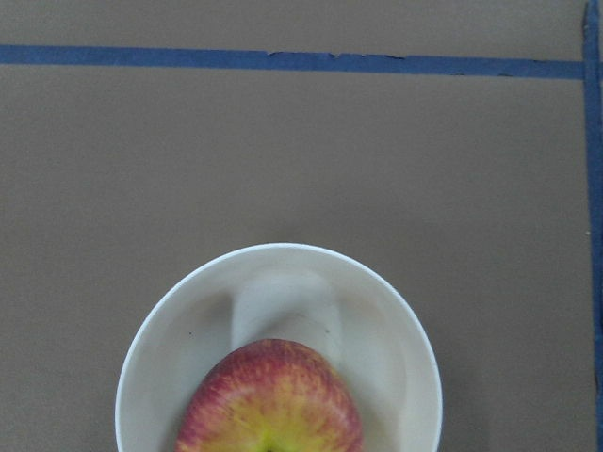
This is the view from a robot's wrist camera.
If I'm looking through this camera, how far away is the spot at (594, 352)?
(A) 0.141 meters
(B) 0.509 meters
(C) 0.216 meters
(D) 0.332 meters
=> (C)
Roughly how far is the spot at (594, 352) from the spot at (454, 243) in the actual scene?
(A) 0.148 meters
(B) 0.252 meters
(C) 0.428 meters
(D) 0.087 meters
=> (D)
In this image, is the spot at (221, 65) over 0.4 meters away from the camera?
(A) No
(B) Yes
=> (A)
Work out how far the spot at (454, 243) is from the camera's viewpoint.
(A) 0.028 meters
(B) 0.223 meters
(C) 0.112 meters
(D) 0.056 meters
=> (B)
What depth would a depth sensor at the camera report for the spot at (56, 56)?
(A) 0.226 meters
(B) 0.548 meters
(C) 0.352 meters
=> (A)
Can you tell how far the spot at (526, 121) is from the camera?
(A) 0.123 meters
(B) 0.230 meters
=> (B)
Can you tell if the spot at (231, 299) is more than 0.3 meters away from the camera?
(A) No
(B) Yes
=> (A)
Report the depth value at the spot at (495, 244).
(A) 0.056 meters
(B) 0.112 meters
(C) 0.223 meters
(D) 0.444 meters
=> (C)
